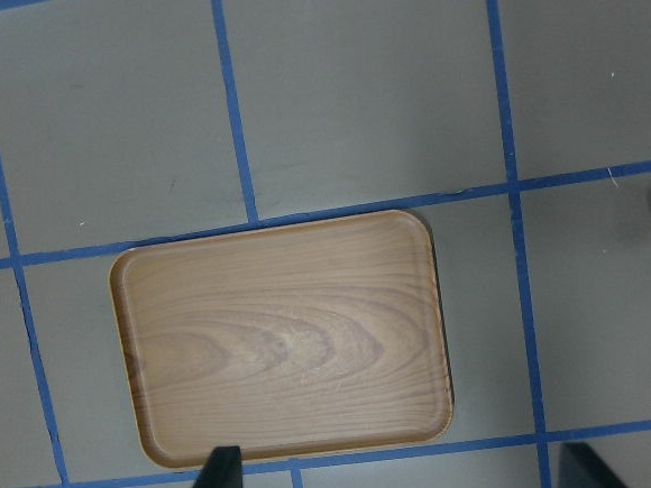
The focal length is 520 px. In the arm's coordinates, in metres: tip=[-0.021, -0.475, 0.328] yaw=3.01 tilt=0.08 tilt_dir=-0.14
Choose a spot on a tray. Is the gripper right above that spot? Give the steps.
Tray: at (287, 341)
Where the gripper would land: (398, 295)
Offset right in the image ≈ -0.107 m
Offset up in the image ≈ -0.045 m
Image right, in the arm's axes = (cos(yaw), sin(yaw)) = (cos(3.01), sin(3.01)) = (-0.991, 0.131)
Image up, in the arm's axes = (-sin(yaw), cos(yaw)) = (-0.131, -0.991)
Move = offset right × image right + offset up × image up = -0.107 × (-0.991, 0.131) + (-0.045) × (-0.131, -0.991) = (0.112, 0.031) m
New position = tip + move = (-0.021, -0.475) + (0.112, 0.031) = (0.091, -0.444) m
Length of the move = √(0.112² + 0.031²) = 0.116 m
Lined up (within 0.02 m)? 0.116 ≥ 0.02, so no
